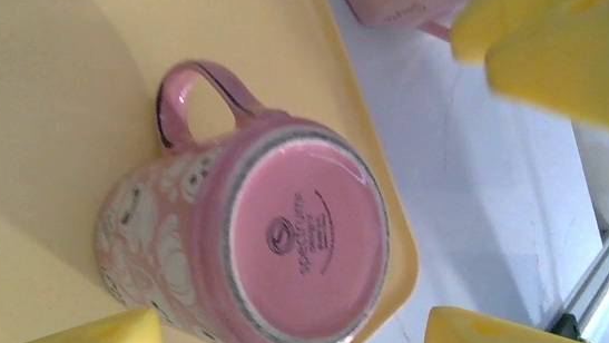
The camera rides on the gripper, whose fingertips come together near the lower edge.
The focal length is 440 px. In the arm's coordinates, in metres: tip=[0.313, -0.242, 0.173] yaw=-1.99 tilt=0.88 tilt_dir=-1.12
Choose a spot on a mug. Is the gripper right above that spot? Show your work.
Mug: at (249, 234)
Going straight down, the gripper lands at: (192, 306)
Error right in the image ≈ 0.013 m
Error up in the image ≈ 0.021 m
Image right, in the arm's axes = (cos(yaw), sin(yaw)) = (cos(-1.99), sin(-1.99)) = (-0.407, -0.913)
Image up, in the arm's axes = (-sin(yaw), cos(yaw)) = (0.913, -0.407)
Move = error right * image right + error up * image up = 0.013 * (-0.407, -0.913) + 0.021 * (0.913, -0.407) = (0.014, -0.020) m
Goal = tip + move = (0.313, -0.242) + (0.014, -0.020) = (0.327, -0.262) m
Distance to move = sqrt(0.014^2 + (-0.020)^2) = 0.024 m
Lined up (within 0.02 m)? 0.024 >= 0.02, so no
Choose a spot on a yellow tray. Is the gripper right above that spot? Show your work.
Yellow tray: at (45, 72)
Going straight down, the gripper lands at: (192, 306)
Error right in the image ≈ -0.033 m
Error up in the image ≈ 0.100 m
Image right, in the arm's axes = (cos(yaw), sin(yaw)) = (cos(-1.99), sin(-1.99)) = (-0.407, -0.913)
Image up, in the arm's axes = (-sin(yaw), cos(yaw)) = (0.913, -0.407)
Move = error right * image right + error up * image up = -0.033 * (-0.407, -0.913) + 0.100 * (0.913, -0.407) = (0.105, -0.011) m
Goal = tip + move = (0.313, -0.242) + (0.105, -0.011) = (0.418, -0.253) m
Distance to move = sqrt(0.105^2 + (-0.011)^2) = 0.106 m
Lined up (within 0.02 m)? 0.106 >= 0.02, so no
